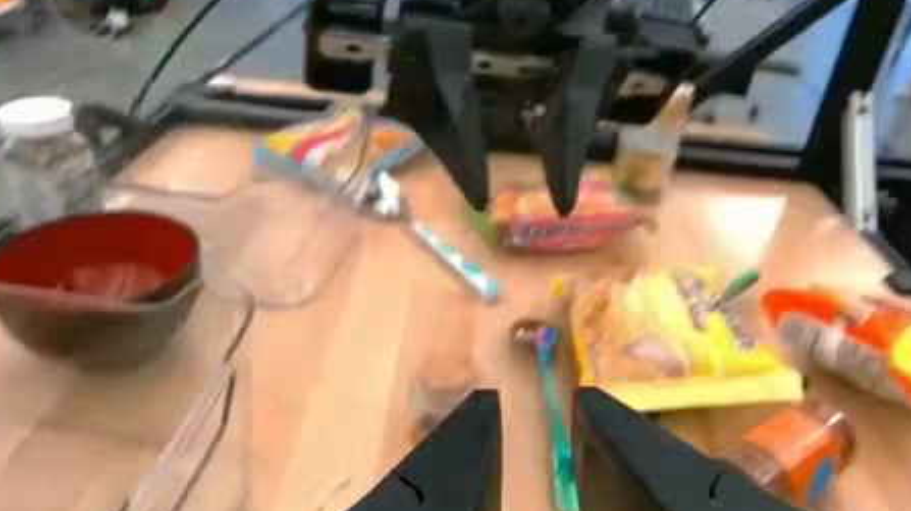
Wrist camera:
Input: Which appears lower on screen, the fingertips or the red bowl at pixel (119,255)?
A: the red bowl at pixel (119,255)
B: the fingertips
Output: B
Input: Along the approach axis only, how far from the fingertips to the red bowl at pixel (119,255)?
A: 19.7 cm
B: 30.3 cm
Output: B
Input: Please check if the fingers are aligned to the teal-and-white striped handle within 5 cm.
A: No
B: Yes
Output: A
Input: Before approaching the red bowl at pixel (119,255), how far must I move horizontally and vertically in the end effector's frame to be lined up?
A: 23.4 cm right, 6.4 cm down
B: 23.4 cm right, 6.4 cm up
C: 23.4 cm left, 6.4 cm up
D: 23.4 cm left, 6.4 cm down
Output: D
